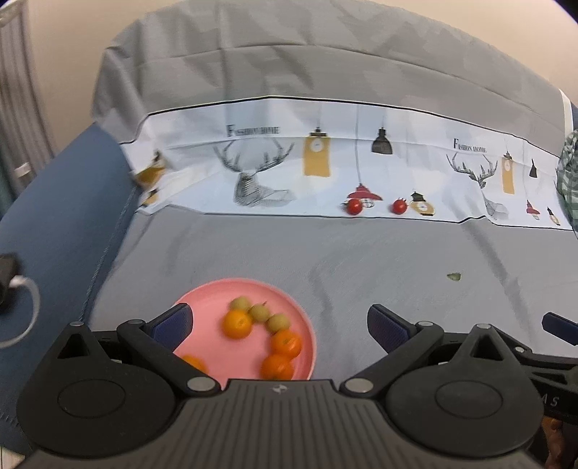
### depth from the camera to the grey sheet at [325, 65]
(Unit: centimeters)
49.6 centimeters, roughly.

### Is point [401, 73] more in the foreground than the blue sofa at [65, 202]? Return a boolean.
False

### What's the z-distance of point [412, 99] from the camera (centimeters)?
Close to 55.4 centimeters.

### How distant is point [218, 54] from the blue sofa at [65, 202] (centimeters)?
Somewhere around 42.0 centimeters.

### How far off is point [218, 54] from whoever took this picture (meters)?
Maybe 0.462 meters.

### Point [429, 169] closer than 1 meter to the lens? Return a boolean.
True

